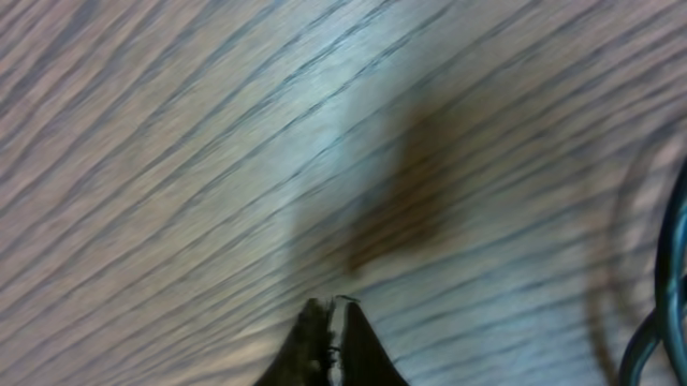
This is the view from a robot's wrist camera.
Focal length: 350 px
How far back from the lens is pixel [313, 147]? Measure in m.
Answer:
0.106 metres
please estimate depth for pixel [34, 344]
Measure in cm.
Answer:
14.4 centimetres
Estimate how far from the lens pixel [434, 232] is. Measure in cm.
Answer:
10.6 centimetres
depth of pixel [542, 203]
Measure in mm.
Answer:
99 millimetres
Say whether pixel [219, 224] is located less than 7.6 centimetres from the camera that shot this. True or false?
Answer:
false
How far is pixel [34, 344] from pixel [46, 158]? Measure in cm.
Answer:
8.2 centimetres
